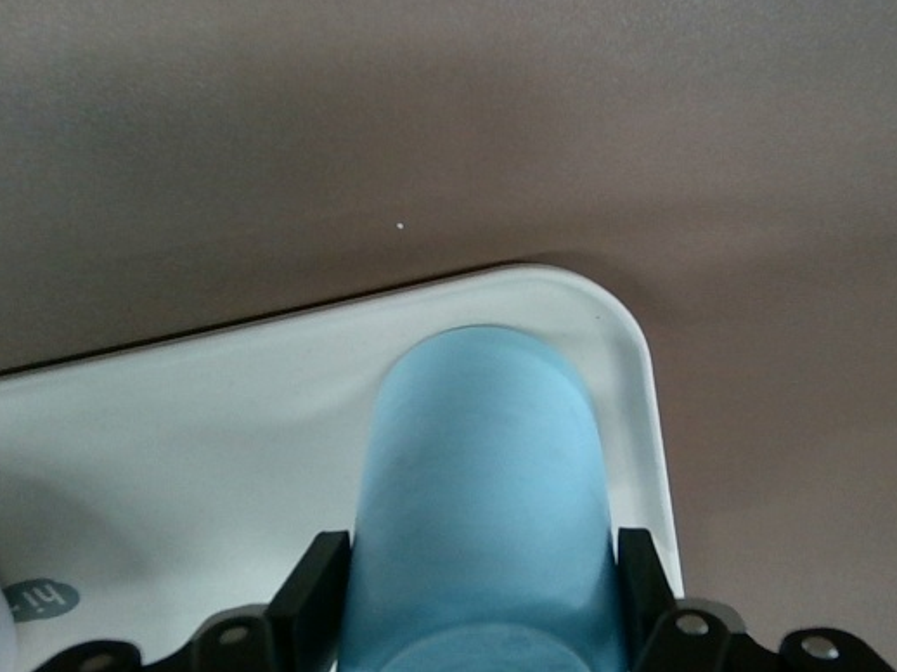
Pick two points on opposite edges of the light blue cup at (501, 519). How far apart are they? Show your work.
Actual size ≈ 5.6 cm
Edges: (355, 519), (610, 519)
Size in pixels = 610 − 355 = 255 px
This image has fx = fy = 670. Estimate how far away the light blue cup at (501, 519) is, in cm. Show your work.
Distance from the camera = focal length × actual size ÷ size in pixels = 670 × 5.6 ÷ 255 = 14.7 cm
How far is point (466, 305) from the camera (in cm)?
18.5
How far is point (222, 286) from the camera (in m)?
0.18
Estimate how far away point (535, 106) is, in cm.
16.9
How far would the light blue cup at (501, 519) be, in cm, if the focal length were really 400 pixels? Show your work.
Distance from the camera = focal length × actual size ÷ size in pixels = 400 × 5.6 ÷ 255 = 8.8 cm
